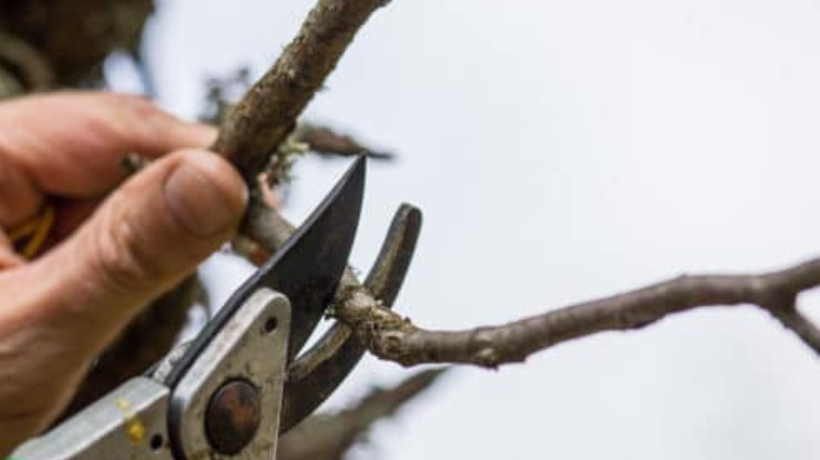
From the lens, the curved cutting blade near (340,337) is about 54.1 centimetres away.
The scene depth at the pivot bolt is 51.0 centimetres.
Judging from the image, the pivot bolt is about 1.8 centimetres long.
